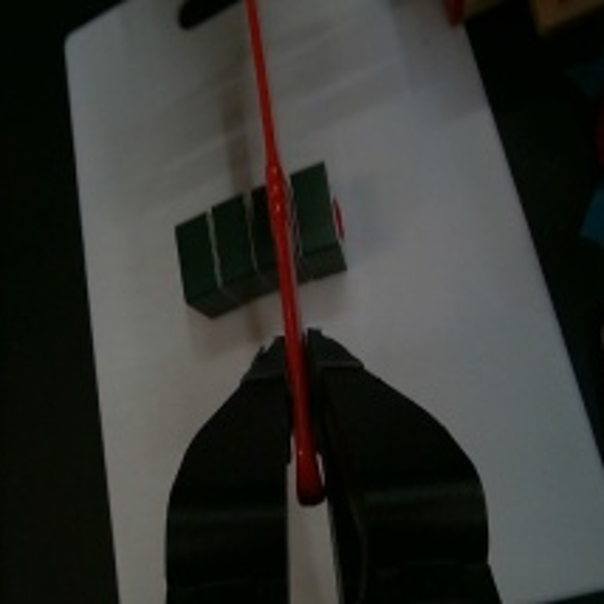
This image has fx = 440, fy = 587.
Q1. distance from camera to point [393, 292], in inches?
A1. 9.5 in.

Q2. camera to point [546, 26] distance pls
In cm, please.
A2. Estimated at 24.9 cm.

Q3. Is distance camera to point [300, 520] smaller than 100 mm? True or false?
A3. False.

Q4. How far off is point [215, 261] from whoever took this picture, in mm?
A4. Estimated at 241 mm.

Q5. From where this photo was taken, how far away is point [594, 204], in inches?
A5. Somewhere near 8.9 in.

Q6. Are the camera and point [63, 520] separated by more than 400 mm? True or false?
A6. False.

